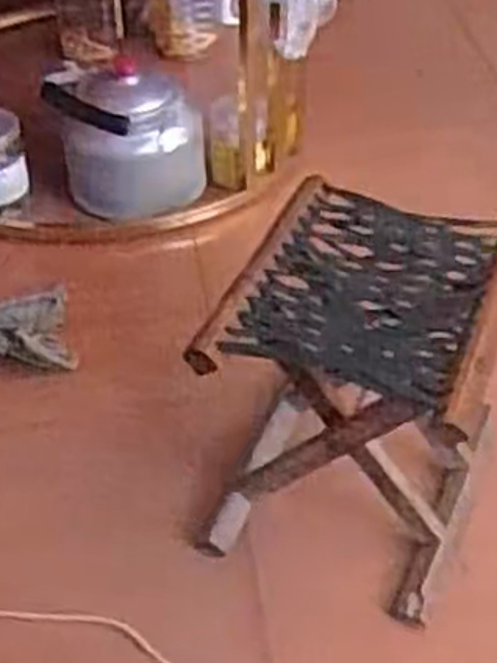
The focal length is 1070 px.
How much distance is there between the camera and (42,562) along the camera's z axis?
1.147 meters

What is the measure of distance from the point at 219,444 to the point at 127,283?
1.126 ft

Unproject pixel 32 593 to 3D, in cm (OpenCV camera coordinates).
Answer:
(-22.4, 27.1, 110.8)

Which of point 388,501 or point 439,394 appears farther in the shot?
point 388,501

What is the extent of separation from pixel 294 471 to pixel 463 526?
0.191m

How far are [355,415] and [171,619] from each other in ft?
0.919

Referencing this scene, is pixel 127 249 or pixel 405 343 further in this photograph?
pixel 127 249

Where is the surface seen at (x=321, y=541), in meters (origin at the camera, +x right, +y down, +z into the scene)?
(0.077, 0.223, 1.138)

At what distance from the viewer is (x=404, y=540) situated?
1121mm

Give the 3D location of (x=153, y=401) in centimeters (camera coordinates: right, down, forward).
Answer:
(-12.0, 8.8, 135.6)

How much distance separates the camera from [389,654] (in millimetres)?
1079

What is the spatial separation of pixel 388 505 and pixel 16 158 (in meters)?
0.731

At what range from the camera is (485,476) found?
1238 millimetres

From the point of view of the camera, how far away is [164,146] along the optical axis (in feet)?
4.939

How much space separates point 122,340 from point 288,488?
0.364 metres

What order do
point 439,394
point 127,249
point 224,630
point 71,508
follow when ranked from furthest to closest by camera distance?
1. point 127,249
2. point 71,508
3. point 224,630
4. point 439,394

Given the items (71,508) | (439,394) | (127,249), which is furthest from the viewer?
(127,249)

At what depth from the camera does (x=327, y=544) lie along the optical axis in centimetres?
113.5

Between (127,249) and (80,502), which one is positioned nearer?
(80,502)

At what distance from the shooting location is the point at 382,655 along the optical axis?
3.544ft

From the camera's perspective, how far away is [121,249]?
153.6 centimetres

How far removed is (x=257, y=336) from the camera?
0.987 metres

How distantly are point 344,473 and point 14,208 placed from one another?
0.661 meters
